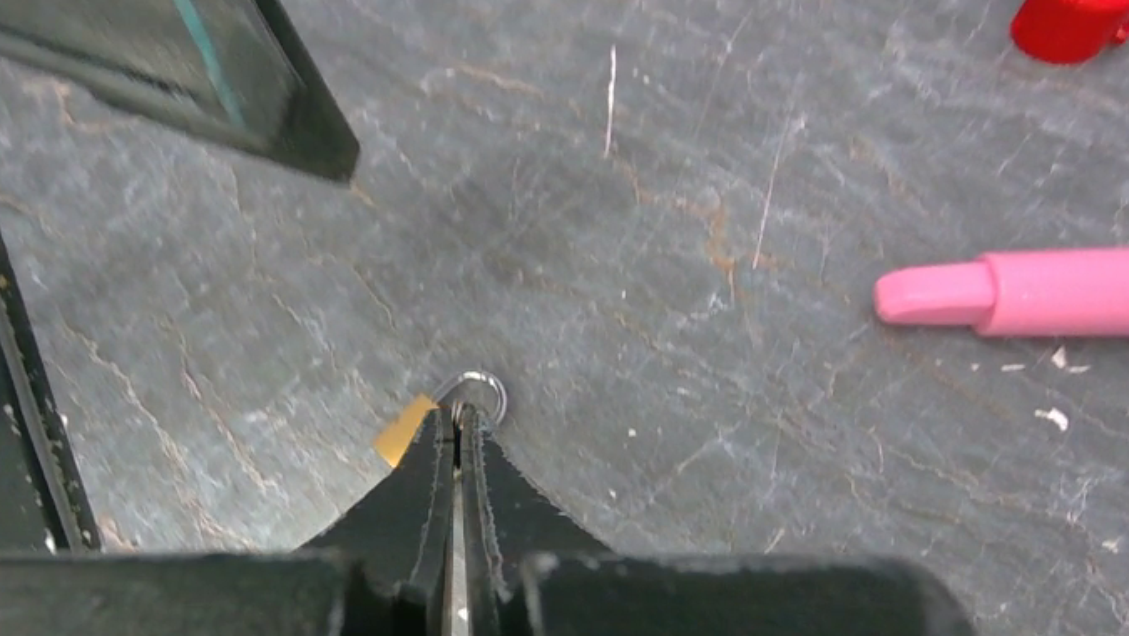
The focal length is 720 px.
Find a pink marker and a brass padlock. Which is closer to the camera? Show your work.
Pink marker: at (1088, 292), depth ~ 25.5 cm
Brass padlock: at (462, 379), depth ~ 31.6 cm
Depths: 25.5 < 31.6
Answer: pink marker
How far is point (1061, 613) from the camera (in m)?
0.24
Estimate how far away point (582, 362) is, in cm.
30.9
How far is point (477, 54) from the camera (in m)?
0.39
